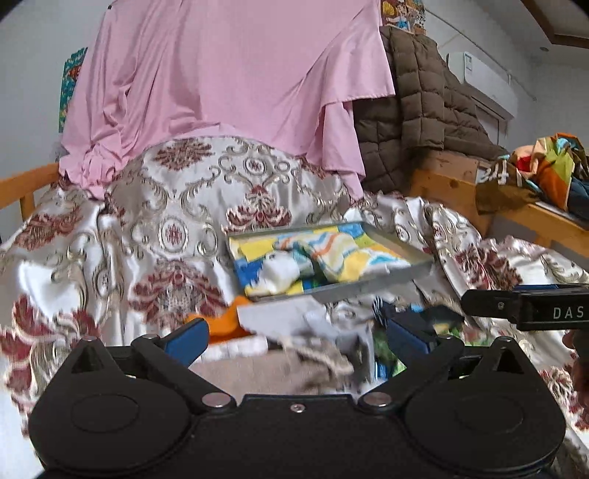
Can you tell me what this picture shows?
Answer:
A black gripper faces a pile of clothes and a tray of colourful fabric on a patterned silvery cloth, with pink fabric draped behind.
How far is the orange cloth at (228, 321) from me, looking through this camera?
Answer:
12.7 inches
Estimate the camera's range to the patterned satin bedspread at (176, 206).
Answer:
20.8 inches
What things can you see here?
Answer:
Clothes, a grey tray, patterned fabric, a pink cloth, a quilted brown item, an air conditioner and black gripper parts
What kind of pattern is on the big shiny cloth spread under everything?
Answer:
Ornate floral scrolls and medallions
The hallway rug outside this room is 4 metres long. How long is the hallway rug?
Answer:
The hallway rug is 4 metres long.
